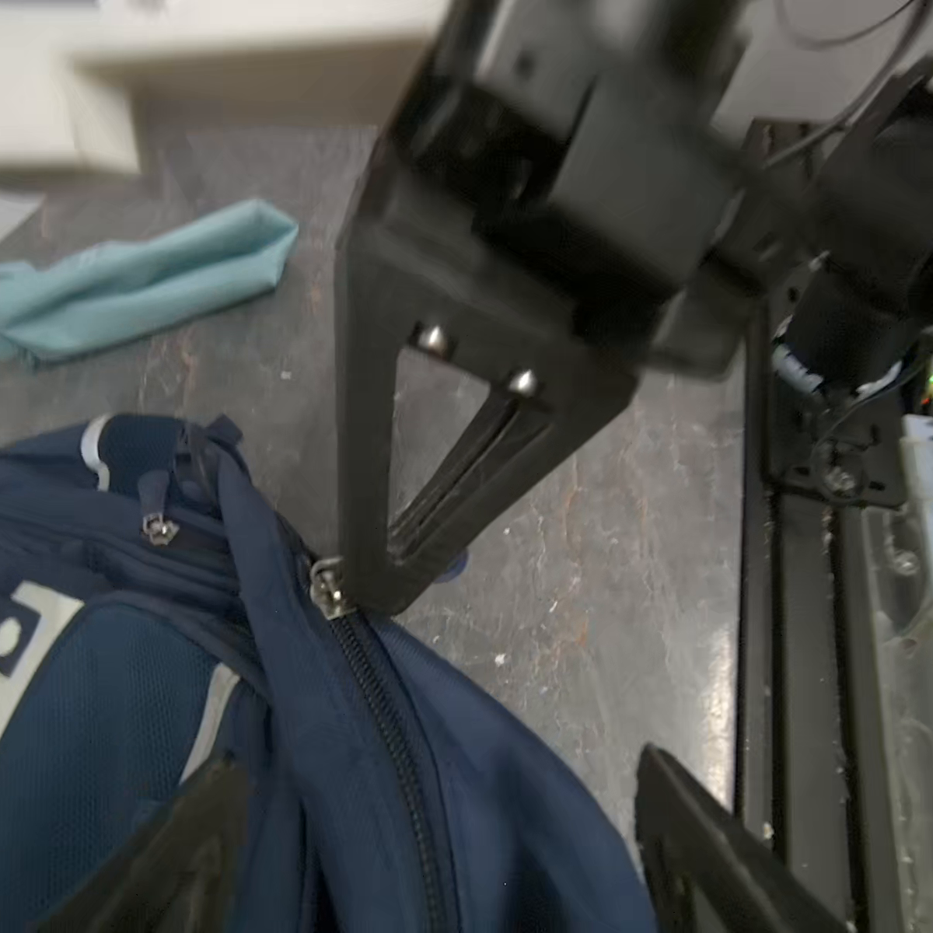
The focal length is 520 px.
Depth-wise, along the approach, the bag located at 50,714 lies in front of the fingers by 8.9 cm.
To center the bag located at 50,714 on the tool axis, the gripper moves 15.8 cm left and 8.9 cm down.
